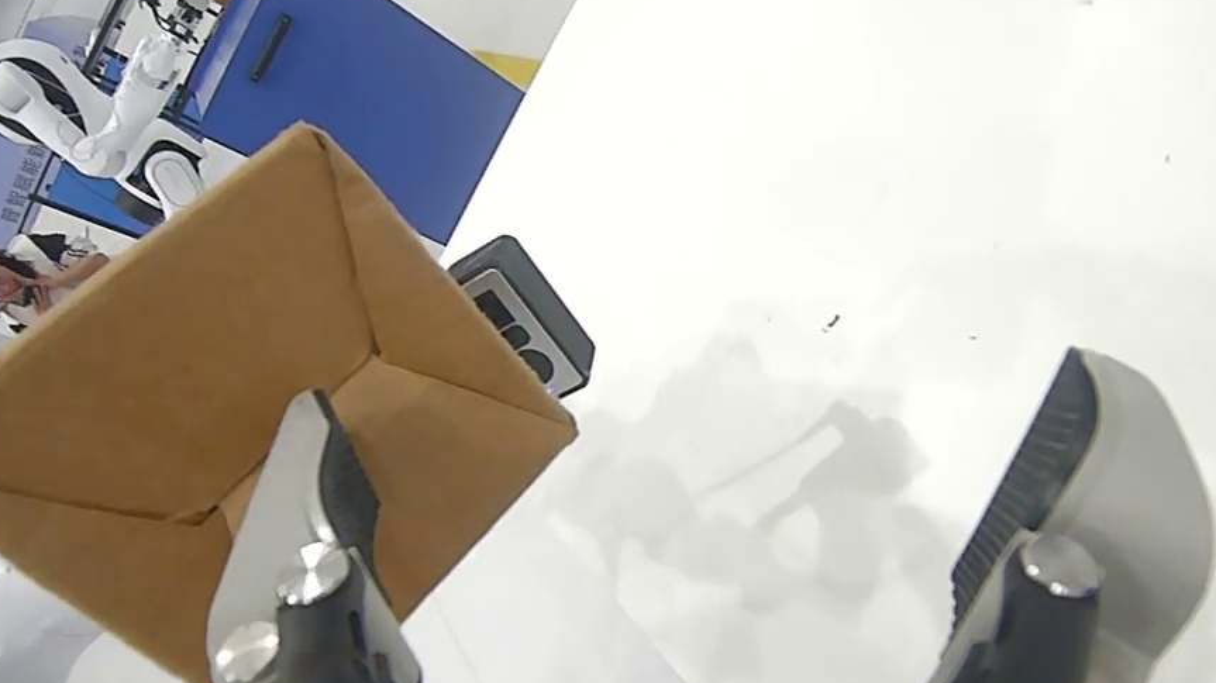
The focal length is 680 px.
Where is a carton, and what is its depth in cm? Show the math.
Location: (197, 375)
Endpoints: (62, 597), (445, 273)
Size in pixels = sqrt((445 - 62)^2 + (597 - 273)^2) = 502 px
Actual size ≈ 8.8 cm
Distance from the camera = focal length * actual size / size in pixels = 680 * 8.8 / 502 = 11.9 cm
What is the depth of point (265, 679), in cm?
7.7
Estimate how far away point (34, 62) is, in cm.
177.8
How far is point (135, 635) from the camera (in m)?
0.118
